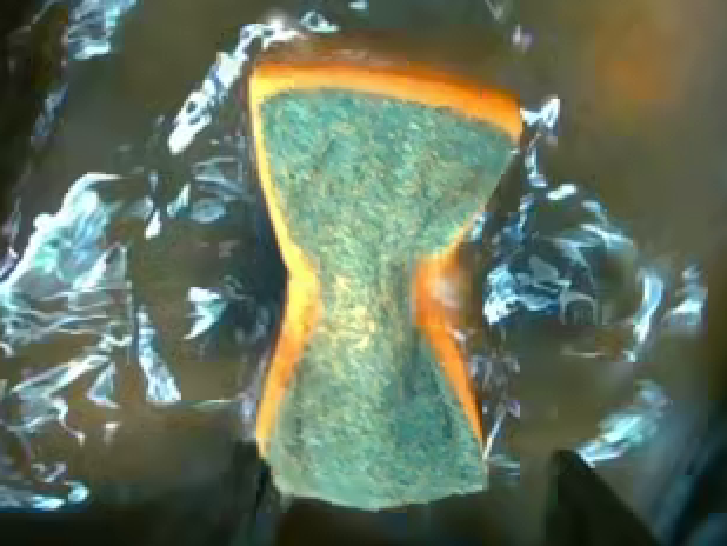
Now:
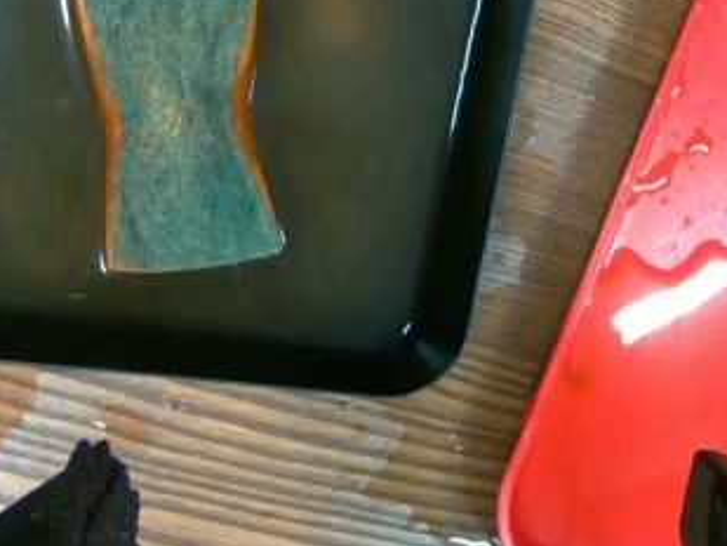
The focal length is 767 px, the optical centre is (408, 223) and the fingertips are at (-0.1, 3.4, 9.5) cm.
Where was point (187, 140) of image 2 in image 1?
[377, 351]
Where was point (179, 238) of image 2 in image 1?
[350, 470]
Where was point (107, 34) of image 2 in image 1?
[289, 191]
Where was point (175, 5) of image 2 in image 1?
[391, 159]
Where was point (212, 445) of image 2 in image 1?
out of view
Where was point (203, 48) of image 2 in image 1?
[418, 221]
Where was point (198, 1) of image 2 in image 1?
[426, 159]
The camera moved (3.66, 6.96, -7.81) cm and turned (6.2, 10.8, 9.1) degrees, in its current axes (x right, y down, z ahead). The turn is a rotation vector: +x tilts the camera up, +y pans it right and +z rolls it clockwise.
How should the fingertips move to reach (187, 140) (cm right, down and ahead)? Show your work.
In image 1: (377, 351)
Lens distortion: small
With the camera's turn undone = (377, 351) rotated by (-6.2, -10.8, -9.1) degrees = (256, 458)
Disparity in y = 458 - 140 = 318 px
Pixels from centre = 458 - 223 = 235 px
Depth = (focal length · move down - pixels from centre · move ahead) / disparity = (767 · 6.96 - 235 · (-7.81)) / 318 = (5338.32 - (-1835.35)) / 318 = 7173.67 / 318 = 22.6 cm
Right of the camera = (x - centre x) · depth / focal length = (187 - 408) · 22.6 / 767 = -6.5 cm
Down from the camera = (y - centre y) · depth / focal length = (140 - 223) · 22.6 / 767 = -2.4 cm
From the fingertips = (right, down, depth) - fingertips = (-6.5, -2.4, 22.6) - (-0.1, 3.4, 9.5) = (-6.4, -5.8, 13.1) cm
If I closed now, would that point be between the fingertips? no
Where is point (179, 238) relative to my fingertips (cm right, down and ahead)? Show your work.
In image 1: (350, 470)
Lens distortion: small
With the camera's turn undone = (350, 470) rotated by (-6.2, -10.8, -9.1) degrees = (246, 592)
Disparity in y = 592 - 238 = 354 px
Pixels from centre = 592 - 223 = 369 px
Depth = (focal length · move down - pixels from centre · move ahead) / disparity = (767 · 6.96 - 369 · (-7.81)) / 354 = (5338.32 - (-2881.89)) / 354 = 8220.21 / 354 = 23.2 cm
Right of the camera = (x - centre x) · depth / focal length = (179 - 408) · 23.2 / 767 = -6.9 cm
Down from the camera = (y - centre y) · depth / focal length = (238 - 223) · 23.2 / 767 = 0.5 cm
From the fingertips = (right, down, depth) - fingertips = (-6.9, 0.5, 23.2) - (-0.1, 3.4, 9.5) = (-6.8, -2.9, 13.7) cm
If I closed now, would that point be between the fingertips? no
